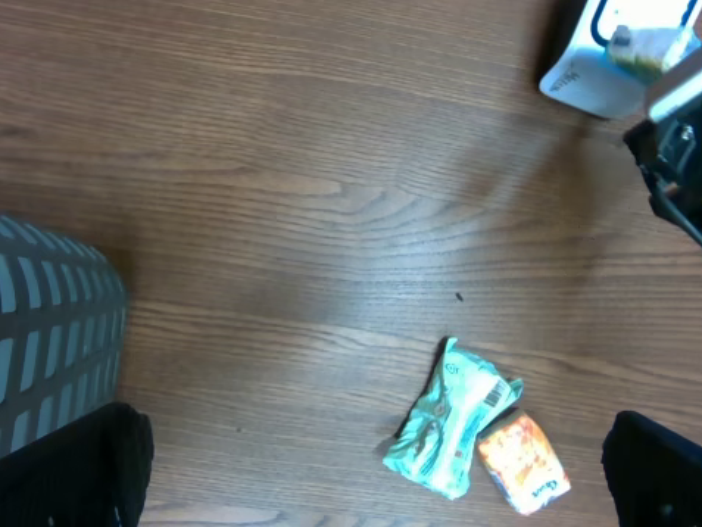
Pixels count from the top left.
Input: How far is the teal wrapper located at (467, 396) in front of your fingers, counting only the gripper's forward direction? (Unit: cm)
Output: 24cm.
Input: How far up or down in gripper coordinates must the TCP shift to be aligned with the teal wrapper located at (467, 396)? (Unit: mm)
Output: The gripper should go 201mm down.
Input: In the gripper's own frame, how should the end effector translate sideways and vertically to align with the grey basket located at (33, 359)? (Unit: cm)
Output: Move the gripper 15cm left and 6cm down.
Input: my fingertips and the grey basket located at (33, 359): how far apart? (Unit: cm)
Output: Looks like 19cm.
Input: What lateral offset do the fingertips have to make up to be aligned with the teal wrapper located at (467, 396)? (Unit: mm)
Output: Estimate: 77mm right.
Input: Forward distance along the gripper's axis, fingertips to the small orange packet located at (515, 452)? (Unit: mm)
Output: Looks like 220mm.
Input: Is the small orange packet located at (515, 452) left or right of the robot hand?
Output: Looks like right.
